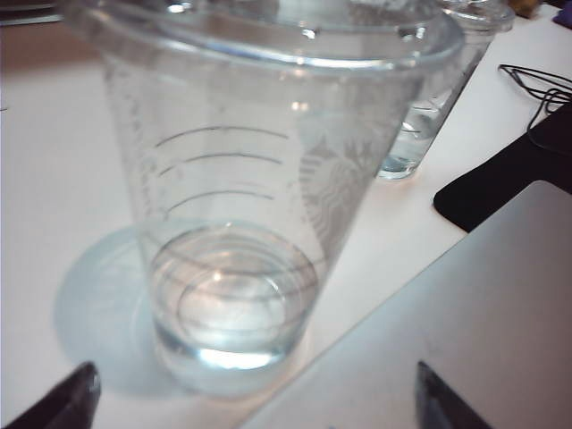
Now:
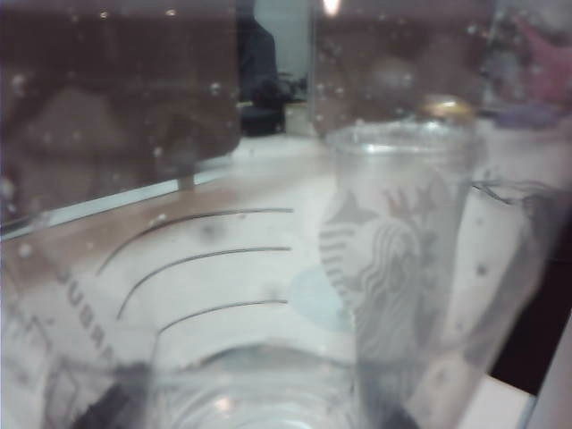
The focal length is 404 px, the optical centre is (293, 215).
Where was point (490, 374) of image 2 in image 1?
[450, 217]
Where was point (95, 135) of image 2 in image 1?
out of view
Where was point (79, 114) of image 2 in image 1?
out of view
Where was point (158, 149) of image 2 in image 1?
out of view
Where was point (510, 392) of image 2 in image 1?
[460, 231]
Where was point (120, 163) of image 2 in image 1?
out of view
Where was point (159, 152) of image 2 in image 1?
out of view
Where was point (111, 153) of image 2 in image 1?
out of view
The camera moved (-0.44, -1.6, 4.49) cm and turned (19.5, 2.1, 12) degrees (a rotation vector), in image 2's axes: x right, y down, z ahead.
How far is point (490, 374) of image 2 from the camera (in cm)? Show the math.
Same point in image 1: (450, 217)
Lens distortion: small
Corrected for the turn = (450, 217) rotated by (-19.5, -2.1, -12) degrees = (452, 325)
Parallax in y = 325 − 374 = -49 px
Pixels from centre = 325 − 215 = 110 px
Depth = (focal length × move down − pixels from centre × move ahead) ÷ parallax = (404 × (-1.6) − 110 × 4.49) ÷ (-49) = (-646.4 − 493.9) ÷ (-49) = -1140.3 ÷ (-49) = 23.3 cm
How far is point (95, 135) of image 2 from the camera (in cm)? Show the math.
Same point in image 1: out of view, so can't triangulate
Estimated depth ≈ 61.6 cm
